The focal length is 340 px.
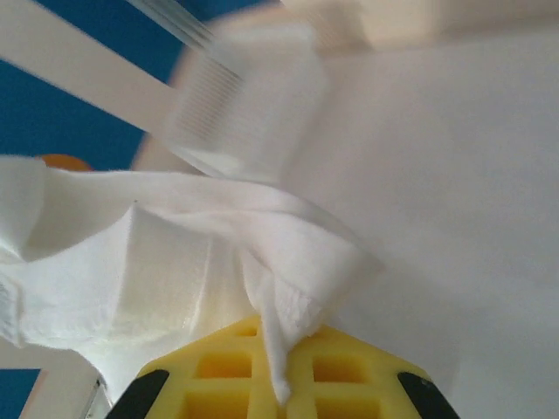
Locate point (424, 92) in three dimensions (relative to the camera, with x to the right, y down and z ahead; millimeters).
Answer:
(192, -154, 447)

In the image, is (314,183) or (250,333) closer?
(250,333)

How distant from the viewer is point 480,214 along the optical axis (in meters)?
0.354

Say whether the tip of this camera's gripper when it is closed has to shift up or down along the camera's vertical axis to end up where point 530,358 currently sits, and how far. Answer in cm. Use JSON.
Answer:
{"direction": "down", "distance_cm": 9.3}

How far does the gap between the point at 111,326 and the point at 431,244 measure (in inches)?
13.81

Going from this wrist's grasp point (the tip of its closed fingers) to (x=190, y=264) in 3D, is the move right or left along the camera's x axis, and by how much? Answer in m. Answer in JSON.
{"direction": "left", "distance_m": 0.027}

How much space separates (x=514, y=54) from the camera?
15.09 inches

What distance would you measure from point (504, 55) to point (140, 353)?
0.470 meters

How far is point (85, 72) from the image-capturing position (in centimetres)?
62.4

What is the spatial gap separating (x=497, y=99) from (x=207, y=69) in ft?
1.819

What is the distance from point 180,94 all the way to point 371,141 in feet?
1.436

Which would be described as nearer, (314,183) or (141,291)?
(141,291)

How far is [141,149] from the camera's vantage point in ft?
2.358

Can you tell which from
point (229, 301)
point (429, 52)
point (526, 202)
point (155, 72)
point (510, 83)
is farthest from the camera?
point (155, 72)

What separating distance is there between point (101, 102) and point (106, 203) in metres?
0.608

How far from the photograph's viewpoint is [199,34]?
71.5 cm

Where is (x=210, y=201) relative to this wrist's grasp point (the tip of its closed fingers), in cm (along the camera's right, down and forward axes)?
(-2.5, -3.7, 2.7)

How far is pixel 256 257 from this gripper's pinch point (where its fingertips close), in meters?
0.022

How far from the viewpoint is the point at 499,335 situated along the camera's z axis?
0.309 m

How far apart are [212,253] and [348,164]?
1.371ft

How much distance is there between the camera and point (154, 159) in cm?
73.9

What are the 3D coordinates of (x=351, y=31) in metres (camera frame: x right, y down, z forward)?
(0.112, -0.270, 0.518)

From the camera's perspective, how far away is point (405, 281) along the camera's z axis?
38.3cm

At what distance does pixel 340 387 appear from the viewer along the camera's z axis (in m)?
0.060

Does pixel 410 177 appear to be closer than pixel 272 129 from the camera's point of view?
Yes

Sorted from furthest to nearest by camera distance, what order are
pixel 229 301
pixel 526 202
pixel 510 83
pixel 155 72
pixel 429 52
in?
pixel 155 72 > pixel 429 52 > pixel 510 83 > pixel 526 202 > pixel 229 301

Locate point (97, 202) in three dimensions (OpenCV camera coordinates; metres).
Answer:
(-0.077, -0.003, 0.146)
